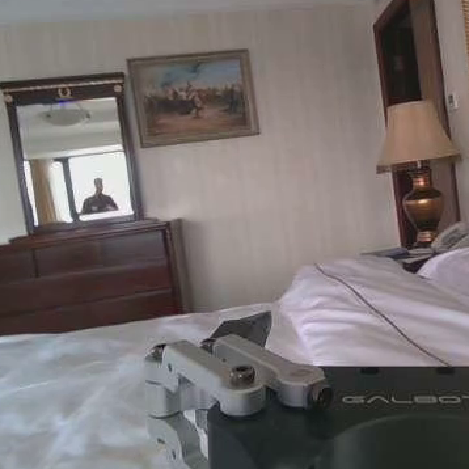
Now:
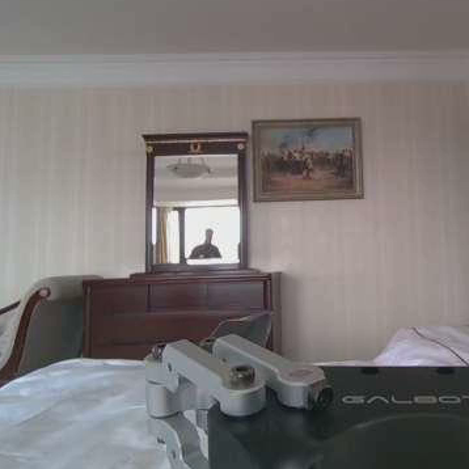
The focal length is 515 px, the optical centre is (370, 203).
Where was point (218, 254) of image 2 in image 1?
[113, 205]
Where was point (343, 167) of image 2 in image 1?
[235, 102]
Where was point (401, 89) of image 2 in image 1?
[288, 16]
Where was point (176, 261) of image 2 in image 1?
[64, 218]
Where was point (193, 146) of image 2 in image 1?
[61, 91]
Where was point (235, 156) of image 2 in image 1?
[113, 99]
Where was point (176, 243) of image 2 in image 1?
[63, 197]
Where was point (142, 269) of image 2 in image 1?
[22, 232]
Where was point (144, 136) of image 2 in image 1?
[0, 84]
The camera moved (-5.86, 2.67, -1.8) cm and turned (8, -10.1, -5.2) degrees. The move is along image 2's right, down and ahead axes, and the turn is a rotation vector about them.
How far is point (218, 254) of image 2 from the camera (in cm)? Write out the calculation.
Same point in image 1: (113, 205)
Lens distortion: small
With the camera's turn undone = (113, 205) rotated by (-8, 10.1, 5.2) degrees = (215, 257)
Parallax in x = 215 - 218 = -3 px, too small to triangulate
Depth: about 365.5 cm
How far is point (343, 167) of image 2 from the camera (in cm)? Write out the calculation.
Same point in image 1: (235, 102)
Lens distortion: small
With the camera's turn undone = (235, 102) rotated by (-8, 10.1, 5.2) degrees = (336, 170)
Parallax in x = 336 - 343 = -7 px, too small to triangulate
Depth: about 381.1 cm
